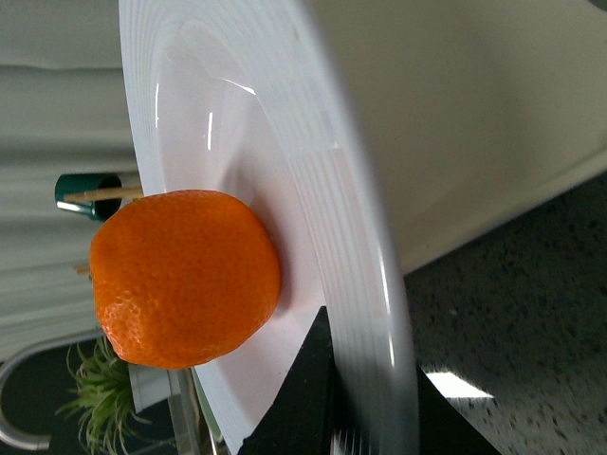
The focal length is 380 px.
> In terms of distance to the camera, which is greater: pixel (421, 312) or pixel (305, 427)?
pixel (421, 312)
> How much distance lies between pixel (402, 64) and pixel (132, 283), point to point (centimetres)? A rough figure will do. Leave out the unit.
12
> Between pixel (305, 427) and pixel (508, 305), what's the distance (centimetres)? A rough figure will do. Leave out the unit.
9
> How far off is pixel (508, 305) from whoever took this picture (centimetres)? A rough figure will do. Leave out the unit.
12
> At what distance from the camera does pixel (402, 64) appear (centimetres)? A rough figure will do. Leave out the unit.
13
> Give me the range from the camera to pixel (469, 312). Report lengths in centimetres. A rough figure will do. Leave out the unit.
13
